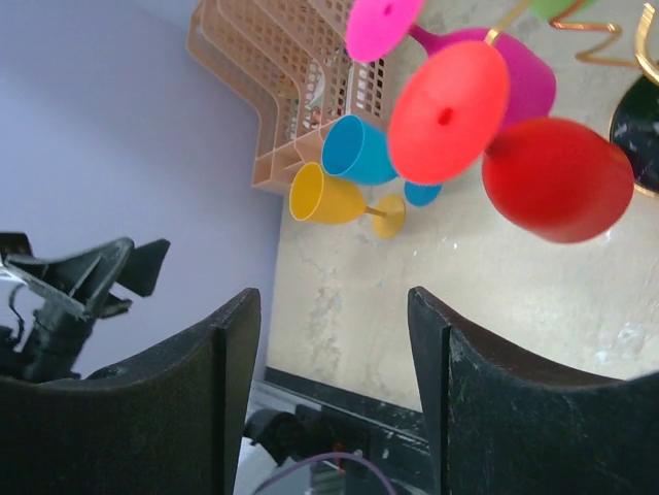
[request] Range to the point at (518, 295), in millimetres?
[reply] approx. 478 millimeters
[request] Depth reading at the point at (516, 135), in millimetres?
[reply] approx. 242 millimeters
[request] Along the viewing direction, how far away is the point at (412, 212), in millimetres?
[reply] approx. 628 millimeters
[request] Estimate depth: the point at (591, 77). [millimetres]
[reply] approx. 450 millimeters
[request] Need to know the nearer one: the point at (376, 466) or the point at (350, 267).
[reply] the point at (376, 466)
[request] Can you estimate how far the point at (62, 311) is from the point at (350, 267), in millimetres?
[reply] approx. 437 millimeters
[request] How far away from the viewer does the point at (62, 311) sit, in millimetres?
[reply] approx. 418 millimeters
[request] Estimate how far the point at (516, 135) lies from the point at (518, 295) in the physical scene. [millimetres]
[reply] approx. 286 millimeters
